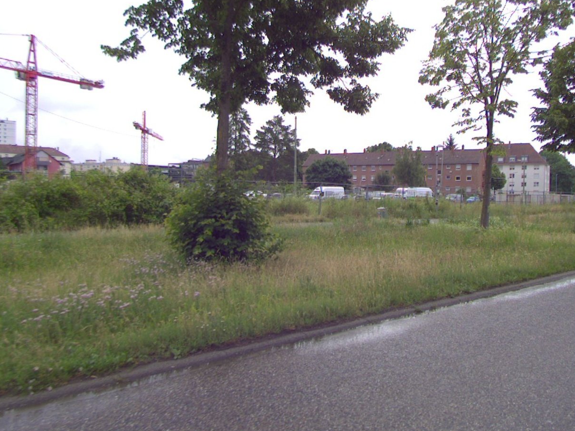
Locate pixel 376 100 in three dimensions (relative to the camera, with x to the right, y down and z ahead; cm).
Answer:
(195, -242, 1010)

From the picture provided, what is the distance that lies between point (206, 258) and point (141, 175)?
11.9 m

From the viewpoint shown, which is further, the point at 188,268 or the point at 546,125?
the point at 546,125

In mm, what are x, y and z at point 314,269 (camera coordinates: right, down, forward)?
(506, 966, 8809)

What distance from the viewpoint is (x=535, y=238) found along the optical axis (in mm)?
12649

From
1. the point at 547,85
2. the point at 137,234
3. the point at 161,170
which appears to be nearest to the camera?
the point at 137,234

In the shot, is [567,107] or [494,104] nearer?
[494,104]

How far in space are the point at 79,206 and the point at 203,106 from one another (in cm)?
864

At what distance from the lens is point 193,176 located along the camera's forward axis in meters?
8.94

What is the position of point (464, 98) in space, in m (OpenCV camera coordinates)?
(5.72, -3.66, 14.90)

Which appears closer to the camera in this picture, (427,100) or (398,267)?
(398,267)

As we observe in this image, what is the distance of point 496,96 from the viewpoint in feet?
51.3

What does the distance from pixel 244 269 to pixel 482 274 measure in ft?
13.9

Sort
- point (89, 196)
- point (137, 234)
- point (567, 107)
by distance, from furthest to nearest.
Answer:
point (567, 107) > point (89, 196) > point (137, 234)

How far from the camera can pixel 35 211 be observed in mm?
16465

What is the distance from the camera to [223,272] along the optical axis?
8032 millimetres

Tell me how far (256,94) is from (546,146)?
59.1 feet

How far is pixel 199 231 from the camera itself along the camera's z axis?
891 centimetres

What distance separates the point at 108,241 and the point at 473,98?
1168 centimetres

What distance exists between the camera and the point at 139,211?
59.6 ft

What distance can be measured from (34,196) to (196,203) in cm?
1075

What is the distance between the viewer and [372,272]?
797cm

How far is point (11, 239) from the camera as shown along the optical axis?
36.3 feet
